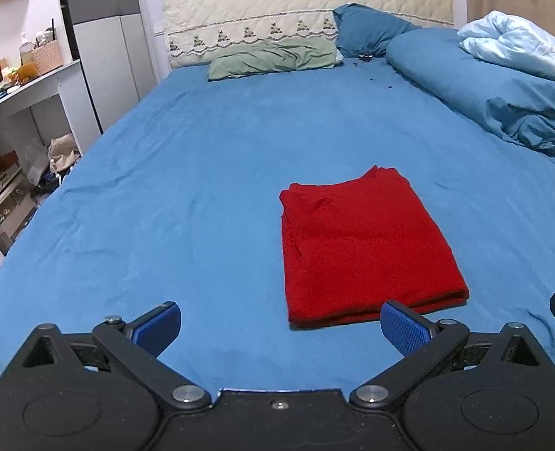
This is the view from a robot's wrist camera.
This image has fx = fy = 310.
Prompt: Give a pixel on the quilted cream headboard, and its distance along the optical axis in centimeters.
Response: x=305, y=11, 153.4 centimeters

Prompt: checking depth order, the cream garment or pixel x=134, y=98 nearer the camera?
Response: cream garment not visible

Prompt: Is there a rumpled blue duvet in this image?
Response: yes

